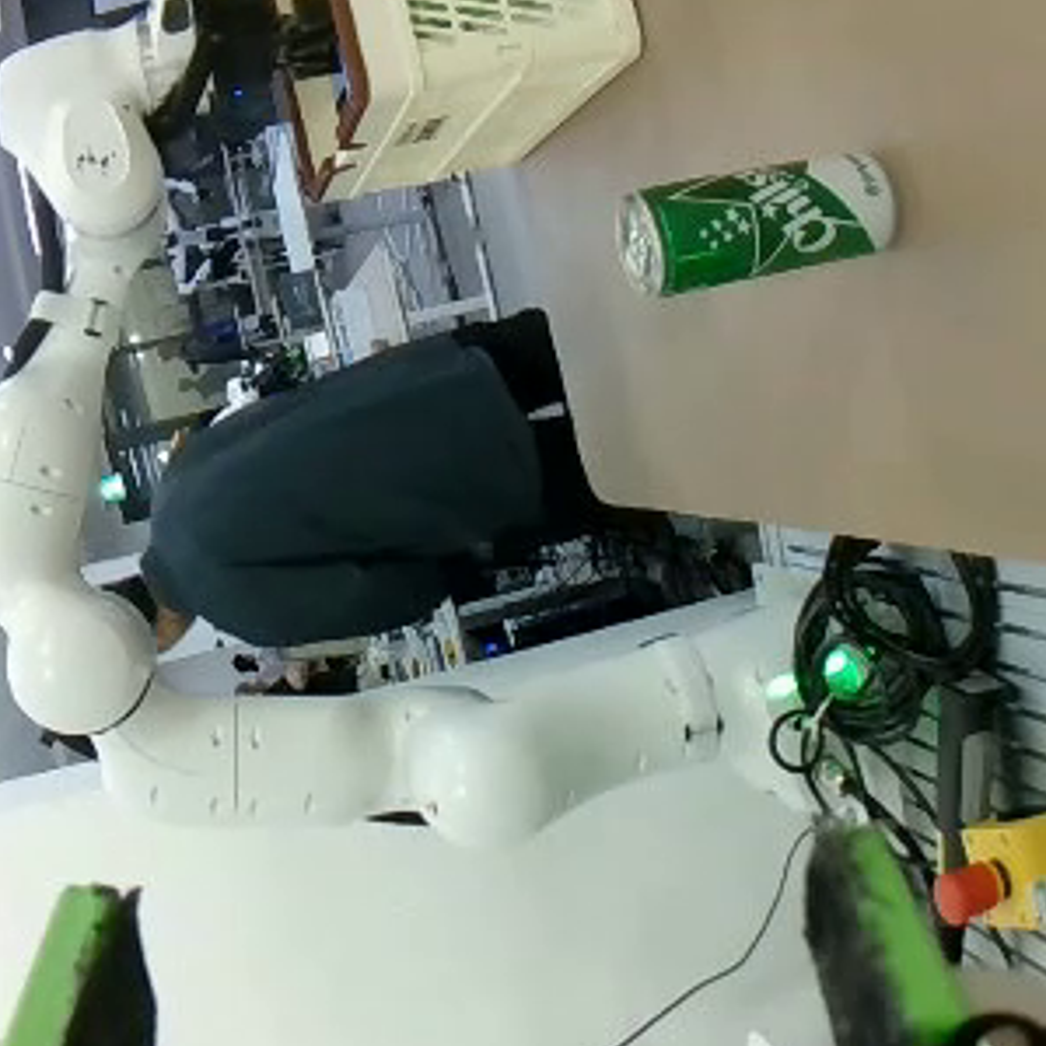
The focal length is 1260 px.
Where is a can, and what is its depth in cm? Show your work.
Pixel: (697, 232)
Edge pixels: (746, 169), (766, 276)
Apparent size = sqrt((766 - 746)**2 + (276 - 169)**2) = 109 px
Physical size ~ 5.3 cm
Depth = focal length * physical size / apparent size = 1260 * 5.3 / 109 = 61.3 cm
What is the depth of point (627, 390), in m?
1.058
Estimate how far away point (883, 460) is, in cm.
67.5
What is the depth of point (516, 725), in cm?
101.7
